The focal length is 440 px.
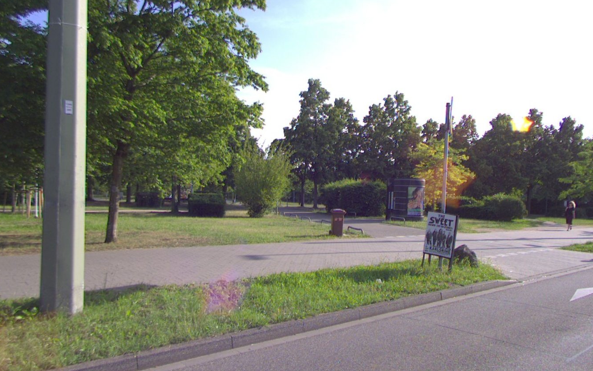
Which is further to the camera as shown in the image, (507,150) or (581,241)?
(507,150)

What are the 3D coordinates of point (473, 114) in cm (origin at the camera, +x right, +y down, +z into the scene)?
(2179, -832, 5422)

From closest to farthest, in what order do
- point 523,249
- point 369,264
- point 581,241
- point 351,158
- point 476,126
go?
point 369,264 → point 523,249 → point 581,241 → point 351,158 → point 476,126

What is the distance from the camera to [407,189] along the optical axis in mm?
27294

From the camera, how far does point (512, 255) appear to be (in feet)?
40.2

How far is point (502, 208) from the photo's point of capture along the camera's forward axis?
1419 inches

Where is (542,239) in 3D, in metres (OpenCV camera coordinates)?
(9.85, 2.08, 17.40)

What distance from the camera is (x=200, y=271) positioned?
7.68 meters

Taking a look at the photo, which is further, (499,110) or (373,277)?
(499,110)

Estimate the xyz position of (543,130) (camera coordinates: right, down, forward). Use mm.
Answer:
(31092, -6592, 55451)

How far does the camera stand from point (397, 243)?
13.4 metres

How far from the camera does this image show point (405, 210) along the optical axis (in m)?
27.3

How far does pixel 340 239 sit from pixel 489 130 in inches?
1951

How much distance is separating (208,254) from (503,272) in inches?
251

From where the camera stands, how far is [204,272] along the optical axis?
7.57 meters

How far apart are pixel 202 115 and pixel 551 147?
53.5 m

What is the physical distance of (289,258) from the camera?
9420 millimetres

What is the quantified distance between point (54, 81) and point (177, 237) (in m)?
8.32

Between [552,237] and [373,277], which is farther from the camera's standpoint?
[552,237]

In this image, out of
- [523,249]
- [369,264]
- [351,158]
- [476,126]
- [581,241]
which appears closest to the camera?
[369,264]

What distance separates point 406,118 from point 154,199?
92.7ft

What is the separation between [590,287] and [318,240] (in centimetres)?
702

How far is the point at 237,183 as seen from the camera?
95.7 ft
